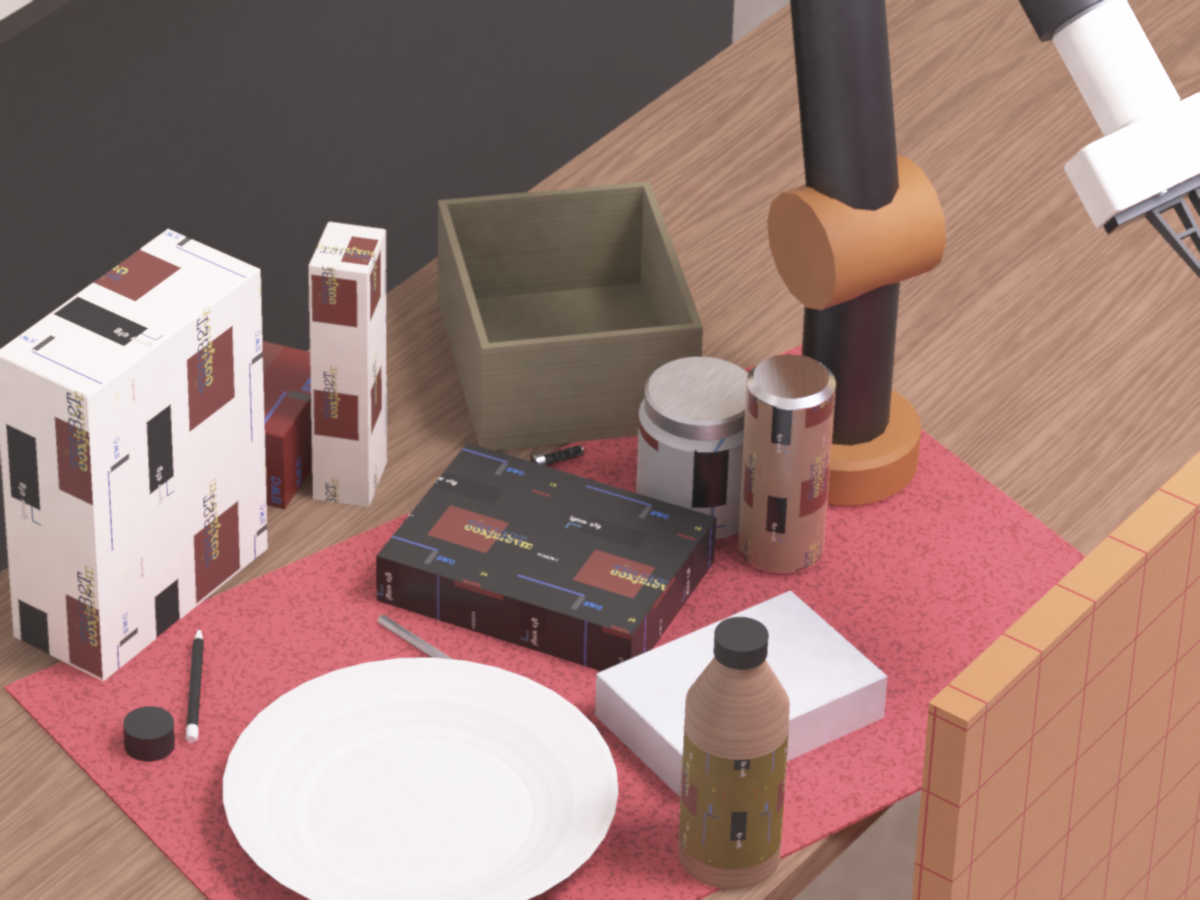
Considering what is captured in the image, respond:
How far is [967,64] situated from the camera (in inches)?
128.37

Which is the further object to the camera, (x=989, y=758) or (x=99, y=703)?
(x=99, y=703)

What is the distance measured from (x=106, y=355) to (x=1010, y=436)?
0.627 meters

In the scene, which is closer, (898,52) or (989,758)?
(989,758)

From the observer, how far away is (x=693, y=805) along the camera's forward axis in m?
2.543

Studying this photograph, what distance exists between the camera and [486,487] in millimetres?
2793

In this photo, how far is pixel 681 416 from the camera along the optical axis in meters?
2.758

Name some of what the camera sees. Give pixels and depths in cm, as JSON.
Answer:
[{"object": "jar", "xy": [694, 438], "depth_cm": 276.1}, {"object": "box", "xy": [133, 452], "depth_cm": 263.0}]

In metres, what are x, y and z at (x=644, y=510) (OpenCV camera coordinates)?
(0.027, 0.037, 2.779)

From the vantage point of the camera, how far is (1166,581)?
209.3 cm

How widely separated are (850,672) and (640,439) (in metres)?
0.221

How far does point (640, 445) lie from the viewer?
279.5 cm

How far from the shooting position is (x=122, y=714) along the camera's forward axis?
8.770 feet

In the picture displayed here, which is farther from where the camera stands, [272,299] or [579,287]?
[272,299]

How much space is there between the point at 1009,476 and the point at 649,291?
0.282 meters

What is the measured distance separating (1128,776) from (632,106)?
158.5 centimetres

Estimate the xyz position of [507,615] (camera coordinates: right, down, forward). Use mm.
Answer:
(-55, 98, 2720)

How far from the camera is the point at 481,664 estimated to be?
2.678 m
